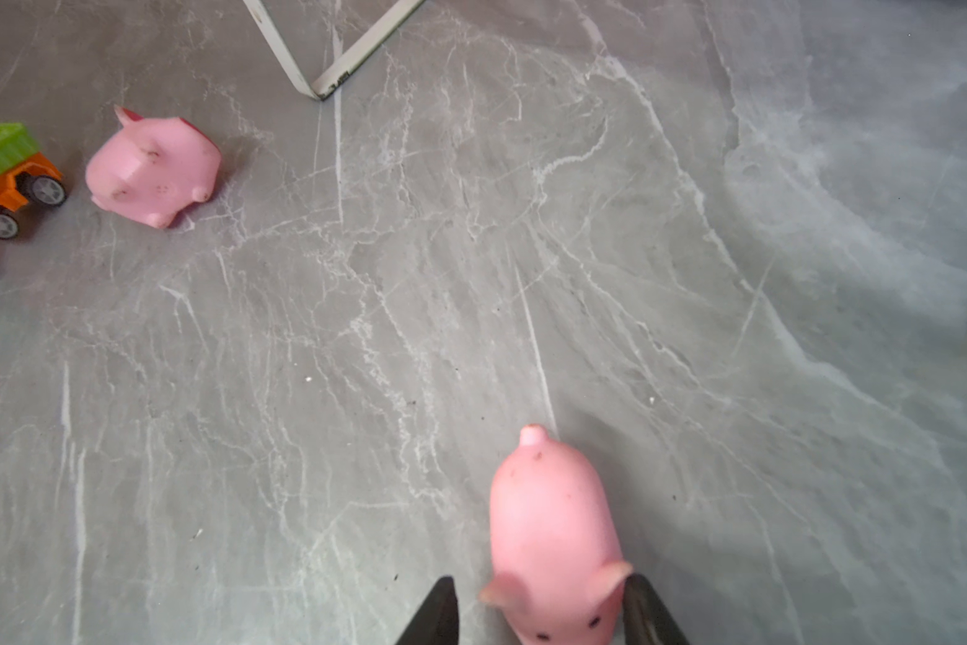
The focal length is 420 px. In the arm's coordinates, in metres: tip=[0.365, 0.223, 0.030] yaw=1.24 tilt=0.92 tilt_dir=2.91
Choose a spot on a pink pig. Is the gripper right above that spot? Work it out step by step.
Pink pig: pixel (548, 525)
Where the gripper would land: (534, 595)
Gap right in the image ≈ 0.004 m
Gap up in the image ≈ 0.013 m
Image right, in the arm's axes = (cos(yaw), sin(yaw)) = (cos(1.24), sin(1.24)) = (0.325, 0.946)
Image up, in the arm's axes = (-sin(yaw), cos(yaw)) = (-0.946, 0.325)
Move = gap right × image right + gap up × image up = 0.004 × (0.325, 0.946) + 0.013 × (-0.946, 0.325) = (-0.011, 0.008) m
Target = tip + move = (0.365, 0.223) + (-0.011, 0.008) = (0.354, 0.231) m
Length of the move = √((-0.011)² + 0.008²) = 0.014 m
Lined up (within 0.02 m)? 0.014 < 0.02, so yes
